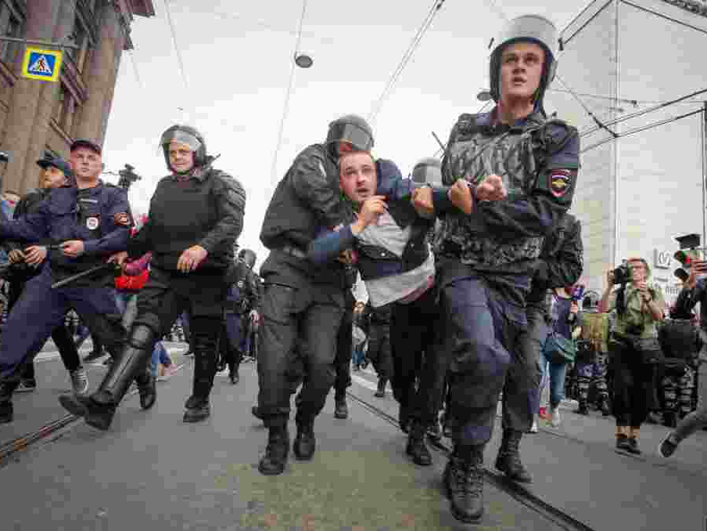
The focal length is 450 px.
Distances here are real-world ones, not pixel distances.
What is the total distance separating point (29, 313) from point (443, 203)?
2595mm

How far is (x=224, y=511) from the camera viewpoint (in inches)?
63.9

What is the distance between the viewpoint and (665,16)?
1937 cm

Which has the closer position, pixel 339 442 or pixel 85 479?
pixel 85 479

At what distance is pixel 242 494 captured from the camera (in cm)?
181

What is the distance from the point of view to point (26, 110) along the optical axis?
19.1m

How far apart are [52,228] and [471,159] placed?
9.21 feet

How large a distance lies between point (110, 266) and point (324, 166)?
5.51ft

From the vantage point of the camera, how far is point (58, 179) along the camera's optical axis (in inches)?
161

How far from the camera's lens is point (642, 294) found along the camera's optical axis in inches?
175

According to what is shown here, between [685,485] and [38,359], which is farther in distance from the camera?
[38,359]

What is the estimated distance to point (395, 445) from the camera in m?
3.05

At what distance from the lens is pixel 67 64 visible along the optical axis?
22206 mm

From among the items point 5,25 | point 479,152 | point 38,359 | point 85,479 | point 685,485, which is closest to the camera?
point 85,479

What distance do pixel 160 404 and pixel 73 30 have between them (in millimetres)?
25816

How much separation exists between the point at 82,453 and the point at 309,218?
5.31 ft

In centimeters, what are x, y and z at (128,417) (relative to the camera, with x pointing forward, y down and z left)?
(304, 104, 154)

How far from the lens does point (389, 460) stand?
2.61 m

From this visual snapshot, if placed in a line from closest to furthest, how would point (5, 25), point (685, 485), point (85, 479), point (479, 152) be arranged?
point (85, 479) < point (479, 152) < point (685, 485) < point (5, 25)

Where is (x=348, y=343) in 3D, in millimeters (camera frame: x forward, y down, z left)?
(4321, 746, 52)

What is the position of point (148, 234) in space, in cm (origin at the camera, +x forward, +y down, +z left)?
(314, -22, 145)

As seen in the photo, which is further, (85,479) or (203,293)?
(203,293)

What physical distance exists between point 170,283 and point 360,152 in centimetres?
159
